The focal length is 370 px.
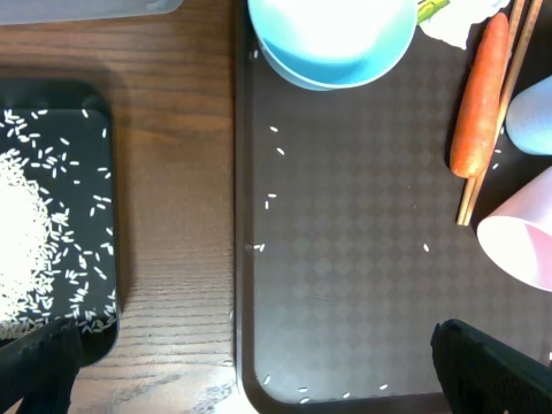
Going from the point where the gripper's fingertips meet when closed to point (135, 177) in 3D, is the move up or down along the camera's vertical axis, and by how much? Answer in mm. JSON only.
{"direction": "up", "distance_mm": 56}

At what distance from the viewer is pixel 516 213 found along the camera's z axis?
278 mm

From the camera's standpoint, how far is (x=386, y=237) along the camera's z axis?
1.015ft

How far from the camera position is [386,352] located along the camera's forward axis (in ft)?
1.02

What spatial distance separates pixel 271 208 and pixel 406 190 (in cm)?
11.3

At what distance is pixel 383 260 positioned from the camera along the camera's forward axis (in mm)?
309

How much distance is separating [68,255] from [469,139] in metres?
0.32

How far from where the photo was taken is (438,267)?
31.8 cm

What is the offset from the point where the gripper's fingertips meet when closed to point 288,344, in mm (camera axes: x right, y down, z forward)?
(14, 75, 201)

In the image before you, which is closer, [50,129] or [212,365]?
[50,129]

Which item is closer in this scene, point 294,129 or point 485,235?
point 294,129

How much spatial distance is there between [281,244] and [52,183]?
174mm

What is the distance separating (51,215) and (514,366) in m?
0.28

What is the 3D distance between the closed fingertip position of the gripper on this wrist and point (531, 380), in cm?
5.7

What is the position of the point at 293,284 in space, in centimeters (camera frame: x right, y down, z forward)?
(1.4, 6.1, 29.6)

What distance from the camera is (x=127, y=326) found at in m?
0.28

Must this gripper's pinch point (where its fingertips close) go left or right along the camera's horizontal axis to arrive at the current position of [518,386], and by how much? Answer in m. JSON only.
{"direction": "right", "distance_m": 0.048}

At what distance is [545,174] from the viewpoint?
0.30 metres

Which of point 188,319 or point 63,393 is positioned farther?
point 188,319

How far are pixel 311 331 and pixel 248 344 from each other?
50 millimetres

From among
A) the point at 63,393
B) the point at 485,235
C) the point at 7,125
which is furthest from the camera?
the point at 485,235

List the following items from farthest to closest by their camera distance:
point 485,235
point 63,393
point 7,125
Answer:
point 485,235, point 7,125, point 63,393

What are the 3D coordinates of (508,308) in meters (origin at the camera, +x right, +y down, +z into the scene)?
(0.203, 0.089, 0.331)

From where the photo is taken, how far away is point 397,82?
31.0 cm

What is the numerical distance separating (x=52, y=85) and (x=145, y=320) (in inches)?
7.30

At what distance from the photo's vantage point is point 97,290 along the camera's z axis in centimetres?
26.8

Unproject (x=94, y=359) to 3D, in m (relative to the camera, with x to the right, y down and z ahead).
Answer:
(-0.131, 0.110, 0.263)
